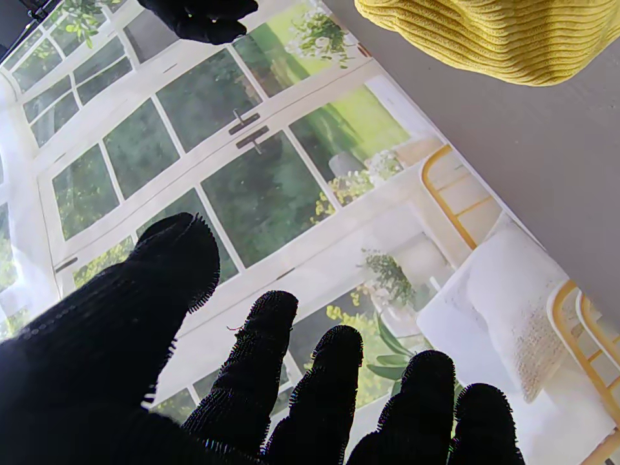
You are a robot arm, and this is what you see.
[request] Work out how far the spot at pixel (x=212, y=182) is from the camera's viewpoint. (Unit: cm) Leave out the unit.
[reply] 68.6
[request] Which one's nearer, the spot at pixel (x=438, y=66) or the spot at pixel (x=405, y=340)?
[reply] spot at pixel (x=438, y=66)
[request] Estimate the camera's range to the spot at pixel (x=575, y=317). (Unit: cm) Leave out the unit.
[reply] 51.6
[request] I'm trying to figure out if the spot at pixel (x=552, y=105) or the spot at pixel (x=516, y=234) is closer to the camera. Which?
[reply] spot at pixel (x=552, y=105)
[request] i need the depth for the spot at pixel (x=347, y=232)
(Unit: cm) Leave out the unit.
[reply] 61.3
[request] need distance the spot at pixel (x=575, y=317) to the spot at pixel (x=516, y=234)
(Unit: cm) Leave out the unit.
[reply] 13.8
